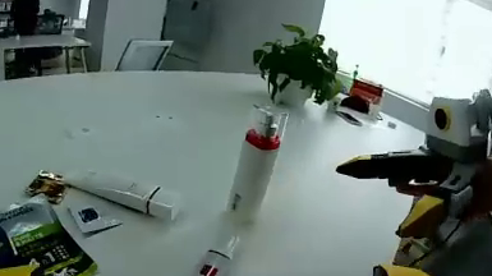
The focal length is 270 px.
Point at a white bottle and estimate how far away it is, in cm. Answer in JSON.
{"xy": [262, 139], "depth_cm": 32.4}
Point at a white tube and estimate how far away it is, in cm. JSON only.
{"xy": [157, 201], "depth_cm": 34.3}
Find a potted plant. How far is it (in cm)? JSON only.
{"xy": [302, 63], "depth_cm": 97.1}
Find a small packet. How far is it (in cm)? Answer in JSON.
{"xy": [49, 184], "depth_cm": 35.8}
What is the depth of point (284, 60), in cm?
101.1
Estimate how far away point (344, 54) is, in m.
2.256
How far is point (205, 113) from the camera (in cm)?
79.1
